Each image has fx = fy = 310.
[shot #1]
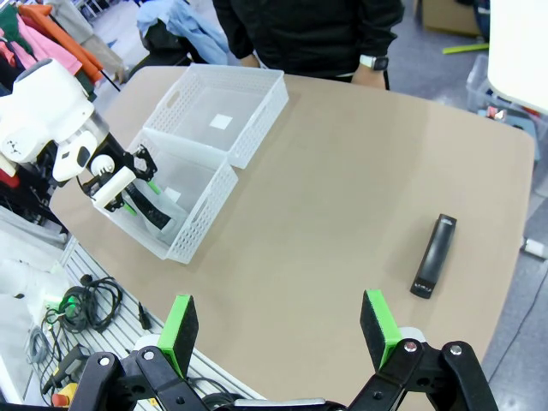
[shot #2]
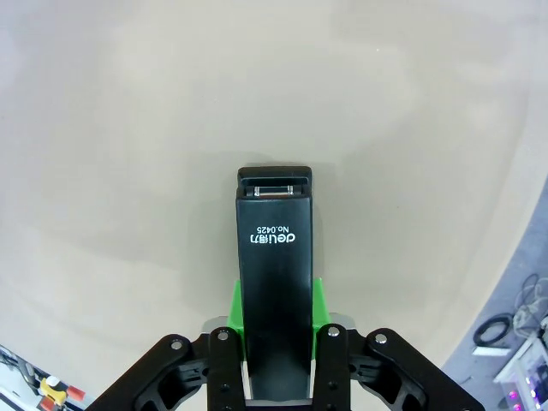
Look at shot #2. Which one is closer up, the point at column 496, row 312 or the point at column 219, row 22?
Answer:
point at column 219, row 22
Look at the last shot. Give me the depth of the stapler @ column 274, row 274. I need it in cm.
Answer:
11.6
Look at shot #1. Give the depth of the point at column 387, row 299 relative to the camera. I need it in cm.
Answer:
42.1
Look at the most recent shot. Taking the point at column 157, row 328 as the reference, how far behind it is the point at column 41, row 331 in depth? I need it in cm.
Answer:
5.3
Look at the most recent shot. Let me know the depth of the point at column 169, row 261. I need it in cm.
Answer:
17.4
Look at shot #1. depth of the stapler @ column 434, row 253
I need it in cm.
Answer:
37.6
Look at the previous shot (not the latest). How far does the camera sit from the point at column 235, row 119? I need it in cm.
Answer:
67.6
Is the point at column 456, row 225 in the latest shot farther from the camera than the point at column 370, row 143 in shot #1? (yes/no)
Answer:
no
